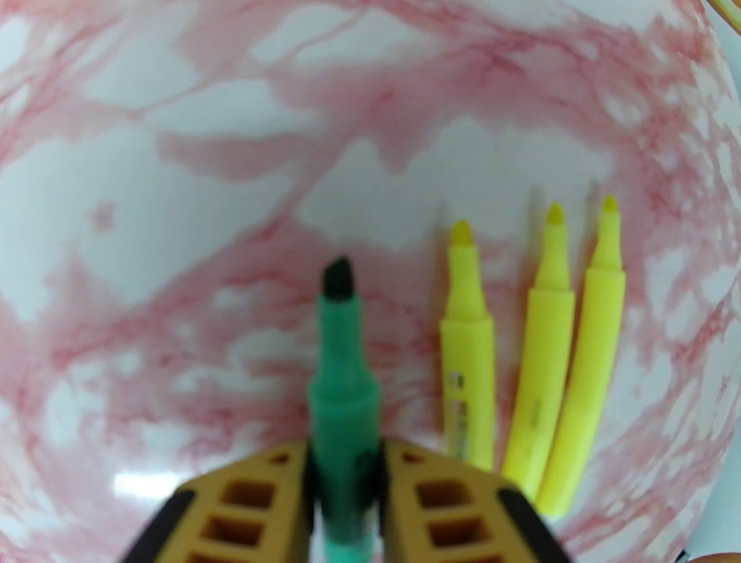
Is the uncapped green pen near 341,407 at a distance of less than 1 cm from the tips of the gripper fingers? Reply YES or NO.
NO.

